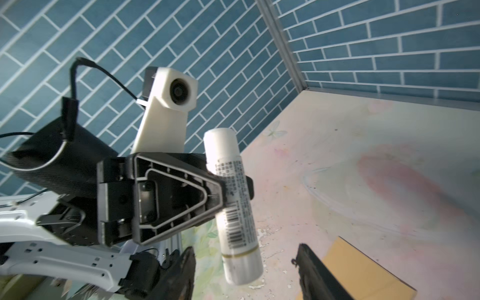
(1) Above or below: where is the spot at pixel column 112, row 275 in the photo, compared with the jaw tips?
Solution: below
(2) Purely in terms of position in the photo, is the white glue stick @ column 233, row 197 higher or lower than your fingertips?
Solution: higher
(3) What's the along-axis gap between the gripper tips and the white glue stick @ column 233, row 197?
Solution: ~2.2 centimetres
